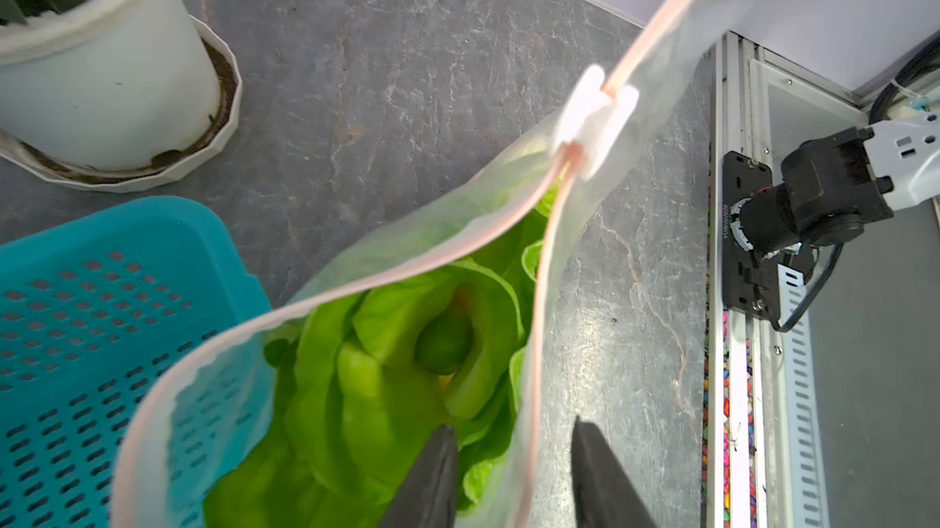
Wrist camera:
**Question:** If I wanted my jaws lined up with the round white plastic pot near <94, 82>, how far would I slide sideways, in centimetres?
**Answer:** left 25cm

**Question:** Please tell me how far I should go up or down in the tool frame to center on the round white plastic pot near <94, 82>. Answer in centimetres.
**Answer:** up 6cm

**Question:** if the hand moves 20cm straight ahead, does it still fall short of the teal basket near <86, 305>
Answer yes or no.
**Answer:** no

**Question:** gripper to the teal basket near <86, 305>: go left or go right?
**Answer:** left

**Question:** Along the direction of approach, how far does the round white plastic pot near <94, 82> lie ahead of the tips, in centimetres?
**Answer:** 18cm

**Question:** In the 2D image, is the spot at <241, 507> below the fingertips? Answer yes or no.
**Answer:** yes

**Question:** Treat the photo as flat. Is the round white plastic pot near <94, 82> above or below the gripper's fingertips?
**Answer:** above

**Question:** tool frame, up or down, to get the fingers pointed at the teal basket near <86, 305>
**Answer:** down

